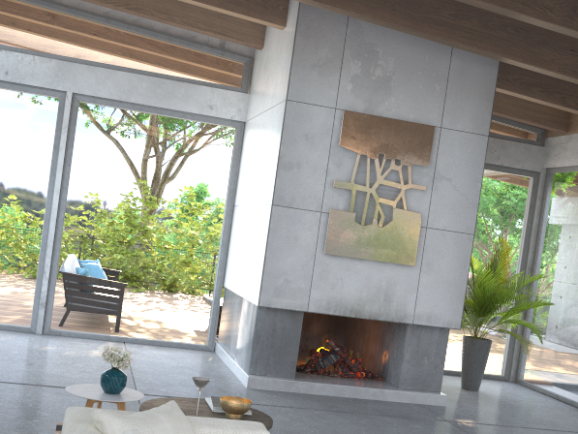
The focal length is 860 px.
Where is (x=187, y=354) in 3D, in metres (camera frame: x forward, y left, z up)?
(9.46, 1.13, -1.52)

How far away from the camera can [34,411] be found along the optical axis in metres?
5.94

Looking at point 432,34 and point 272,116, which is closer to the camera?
point 432,34

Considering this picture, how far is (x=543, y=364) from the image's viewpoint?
1021 centimetres

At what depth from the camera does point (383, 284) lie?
26.8 ft

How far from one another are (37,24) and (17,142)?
130 cm

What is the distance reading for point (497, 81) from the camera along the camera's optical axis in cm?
892

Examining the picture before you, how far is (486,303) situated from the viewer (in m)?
9.56

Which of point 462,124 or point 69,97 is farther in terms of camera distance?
point 69,97

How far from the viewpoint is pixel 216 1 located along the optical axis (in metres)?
8.27

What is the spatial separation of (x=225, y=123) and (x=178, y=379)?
130 inches

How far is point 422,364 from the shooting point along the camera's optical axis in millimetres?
8413

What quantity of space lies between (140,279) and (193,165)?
1.43m

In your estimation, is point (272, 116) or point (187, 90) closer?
point (272, 116)

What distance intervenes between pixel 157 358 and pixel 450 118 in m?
3.83

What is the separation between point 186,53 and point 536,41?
3.97 meters

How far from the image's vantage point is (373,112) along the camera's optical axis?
8.13 meters

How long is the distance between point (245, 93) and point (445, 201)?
2904 millimetres

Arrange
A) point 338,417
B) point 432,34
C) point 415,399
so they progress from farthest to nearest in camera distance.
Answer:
point 415,399
point 432,34
point 338,417

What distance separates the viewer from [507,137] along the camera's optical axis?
10.7 metres

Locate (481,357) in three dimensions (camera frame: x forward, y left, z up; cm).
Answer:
(953, -216, -158)

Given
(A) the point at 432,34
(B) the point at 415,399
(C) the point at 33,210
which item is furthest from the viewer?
(C) the point at 33,210

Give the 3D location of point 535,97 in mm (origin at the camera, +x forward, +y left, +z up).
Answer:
(9025, -2581, 1246)
